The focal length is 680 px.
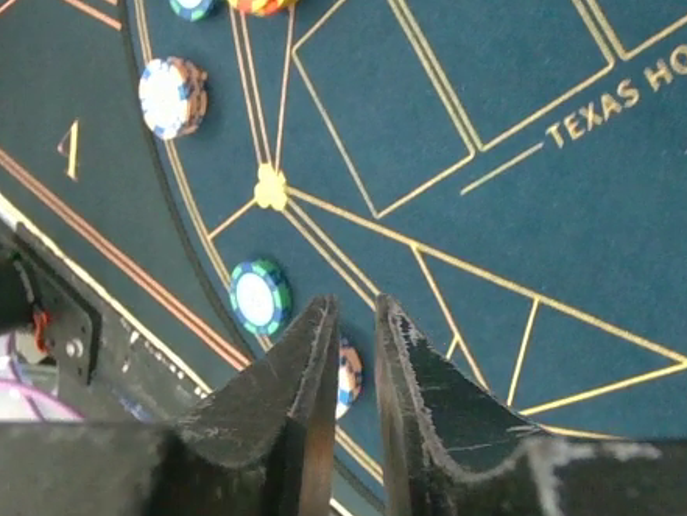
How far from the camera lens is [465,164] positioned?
270mm

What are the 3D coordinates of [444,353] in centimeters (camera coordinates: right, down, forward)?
(1.6, 1.5, 10.7)

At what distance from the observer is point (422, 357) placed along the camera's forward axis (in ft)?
0.360

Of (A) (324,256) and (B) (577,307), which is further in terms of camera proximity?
(A) (324,256)

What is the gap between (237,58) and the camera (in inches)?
13.38

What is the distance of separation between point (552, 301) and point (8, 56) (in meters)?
0.446

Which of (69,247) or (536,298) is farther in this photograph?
(69,247)

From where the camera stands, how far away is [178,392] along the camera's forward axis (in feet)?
1.518

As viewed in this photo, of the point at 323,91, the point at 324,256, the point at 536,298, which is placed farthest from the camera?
the point at 324,256

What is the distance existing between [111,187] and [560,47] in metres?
0.321

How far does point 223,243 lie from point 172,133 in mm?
68

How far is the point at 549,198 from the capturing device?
0.821ft

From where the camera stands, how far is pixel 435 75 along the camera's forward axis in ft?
0.881

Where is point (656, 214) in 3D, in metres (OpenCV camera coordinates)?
(0.106, -0.015, 0.226)

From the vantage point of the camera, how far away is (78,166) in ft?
1.563

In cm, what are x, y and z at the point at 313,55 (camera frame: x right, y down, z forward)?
(-1.4, -9.3, 30.7)

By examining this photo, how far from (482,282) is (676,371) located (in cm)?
8.0

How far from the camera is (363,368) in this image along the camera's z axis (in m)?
0.335

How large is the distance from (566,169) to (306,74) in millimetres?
132

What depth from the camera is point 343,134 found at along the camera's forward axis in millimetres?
308

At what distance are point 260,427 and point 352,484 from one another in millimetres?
301

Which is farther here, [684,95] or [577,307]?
[577,307]

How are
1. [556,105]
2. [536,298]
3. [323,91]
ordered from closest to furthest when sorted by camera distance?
1. [556,105]
2. [536,298]
3. [323,91]
